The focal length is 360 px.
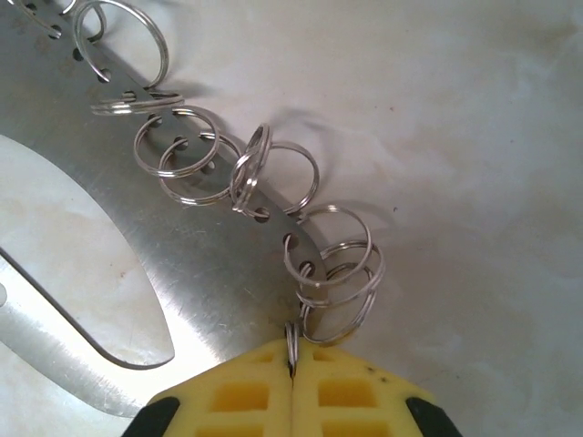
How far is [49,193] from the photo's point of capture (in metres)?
0.103

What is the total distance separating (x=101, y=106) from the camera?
0.101 metres

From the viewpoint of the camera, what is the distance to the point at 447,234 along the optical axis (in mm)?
94

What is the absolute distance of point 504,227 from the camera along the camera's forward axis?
0.093 m

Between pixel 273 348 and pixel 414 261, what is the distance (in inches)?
1.68

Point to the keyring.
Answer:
[195,201]

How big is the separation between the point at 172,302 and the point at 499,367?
0.088 metres

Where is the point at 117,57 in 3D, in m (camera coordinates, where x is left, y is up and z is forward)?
(0.050, 0.047, 0.102)

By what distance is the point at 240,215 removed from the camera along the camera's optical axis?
9.6 centimetres

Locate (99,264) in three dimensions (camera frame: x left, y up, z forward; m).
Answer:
(0.055, -0.012, 0.101)

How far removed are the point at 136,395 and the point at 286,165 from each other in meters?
0.077

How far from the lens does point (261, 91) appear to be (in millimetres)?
99

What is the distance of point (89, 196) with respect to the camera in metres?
0.102

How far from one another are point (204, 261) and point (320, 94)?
5.5 centimetres

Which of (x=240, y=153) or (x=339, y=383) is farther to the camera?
(x=240, y=153)

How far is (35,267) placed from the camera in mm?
103
